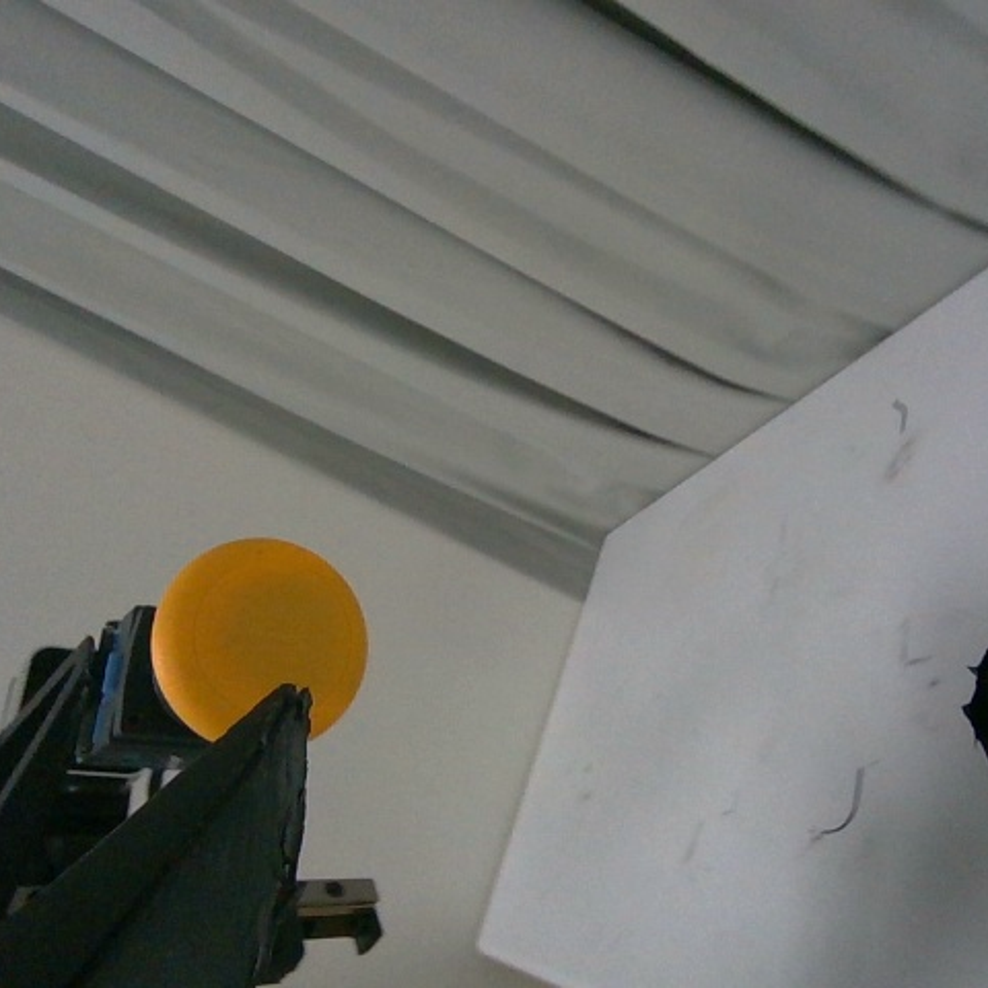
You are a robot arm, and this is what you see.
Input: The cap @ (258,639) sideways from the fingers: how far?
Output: left: 58 mm
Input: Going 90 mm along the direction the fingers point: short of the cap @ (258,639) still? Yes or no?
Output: no
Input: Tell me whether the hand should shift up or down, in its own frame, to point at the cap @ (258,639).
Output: down
